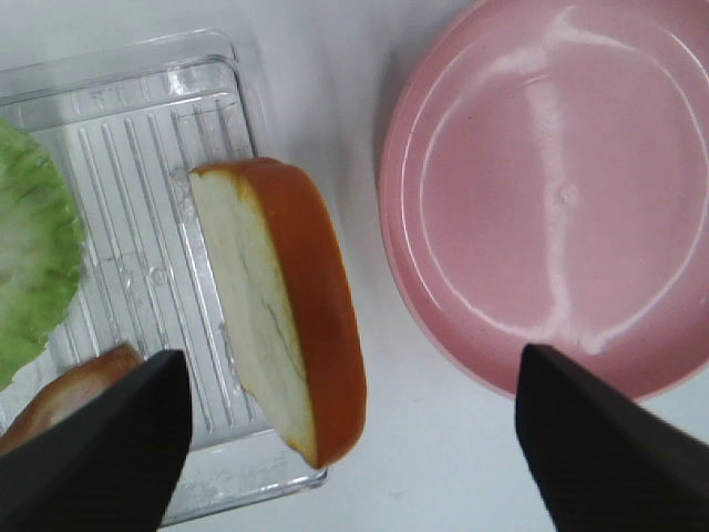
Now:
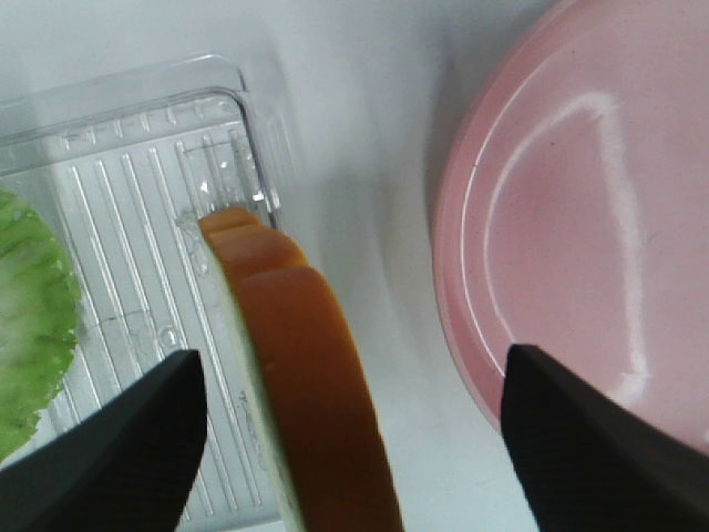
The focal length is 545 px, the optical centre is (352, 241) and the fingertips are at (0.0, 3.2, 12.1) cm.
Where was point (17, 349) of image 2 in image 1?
[31, 277]
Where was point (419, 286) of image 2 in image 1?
[368, 231]
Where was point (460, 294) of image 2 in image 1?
[401, 236]
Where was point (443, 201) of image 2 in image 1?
[386, 158]
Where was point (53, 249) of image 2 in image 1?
[63, 196]
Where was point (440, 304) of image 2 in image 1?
[385, 243]
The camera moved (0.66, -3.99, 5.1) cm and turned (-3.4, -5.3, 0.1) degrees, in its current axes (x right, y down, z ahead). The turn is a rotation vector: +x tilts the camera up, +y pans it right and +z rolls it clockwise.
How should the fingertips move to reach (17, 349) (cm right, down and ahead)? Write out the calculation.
Same point in image 1: (31, 277)
Lens distortion: small
Corrected for the turn = (31, 277) rotated by (3.4, 5.3, -0.1) degrees = (96, 244)
Parallax in y = 244 - 349 = -105 px
Pixels from centre = 244 - 241 = 3 px
Depth = (focal length * move down - pixels from centre * move ahead) / parallax = (545 * (-3.99) - 3 * 5.1) / (-105) = (-2174.55 - 15.3) / (-105) = -2189.85 / (-105) = 20.9 cm
Right of the camera ~ -12.7 cm
Down from the camera ~ 4.1 cm
Offset = (right, down, depth) - fingertips = (-12.7, 4.1, 20.9) - (0.0, 3.2, 12.1) = (-12.7, 0.9, 8.8) cm
If I closed now, would that point be between the fingertips? no
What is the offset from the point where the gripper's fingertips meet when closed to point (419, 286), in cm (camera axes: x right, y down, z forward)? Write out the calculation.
Same point in image 1: (368, 231)
Lens distortion: small
Corrected for the turn = (368, 231) rotated by (3.4, 5.3, -0.1) degrees = (419, 198)
Parallax in y = 198 - 286 = -88 px
Pixels from centre = 198 - 241 = -43 px
Depth = (focal length * move down - pixels from centre * move ahead) / parallax = (545 * (-3.99) - (-43) * 5.1) / (-88) = (-2174.55 - (-219.3)) / (-88) = -1955.25 / (-88) = 22.2 cm
Right of the camera = (x - centre x) * depth / focal length = (419 - 352) * 22.2 / 545 = 2.7 cm
Down from the camera = (y - centre y) * depth / focal length = (286 - 241) * 22.2 / 545 = 1.8 cm
Offset = (right, down, depth) - fingertips = (2.7, 1.8, 22.2) - (0.0, 3.2, 12.1) = (2.7, -1.4, 10.1) cm
If I closed now, would that point be between the fingertips? no
